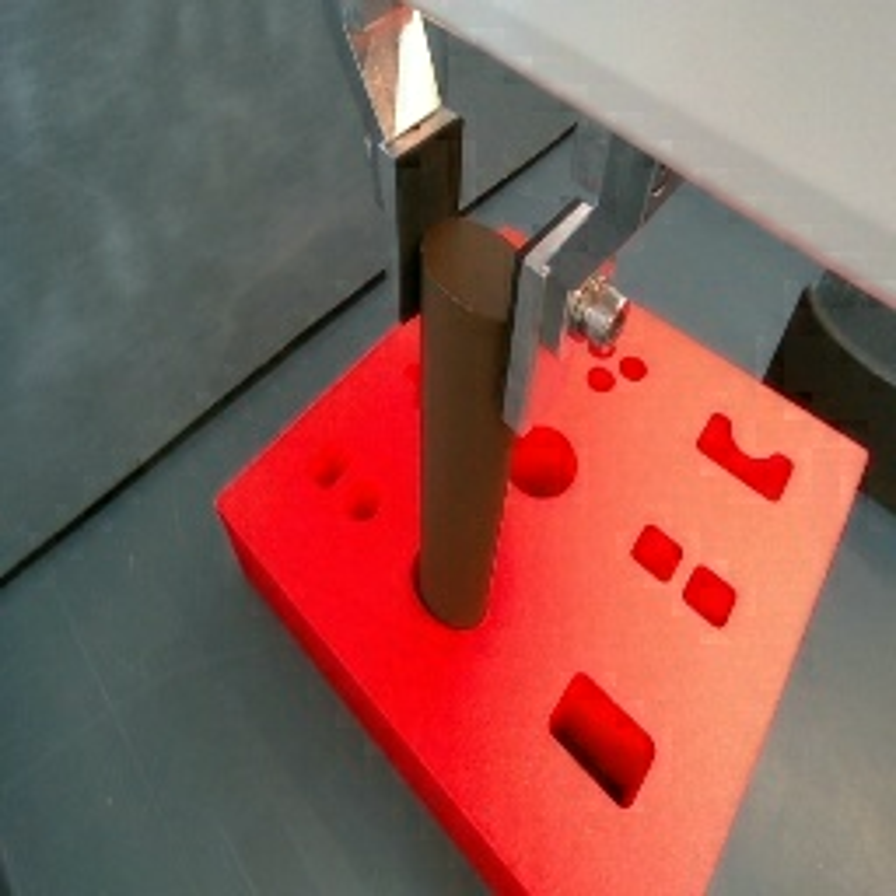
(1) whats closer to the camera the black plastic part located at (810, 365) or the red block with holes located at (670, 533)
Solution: The red block with holes
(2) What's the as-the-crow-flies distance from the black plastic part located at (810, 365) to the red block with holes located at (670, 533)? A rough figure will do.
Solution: About 5 inches
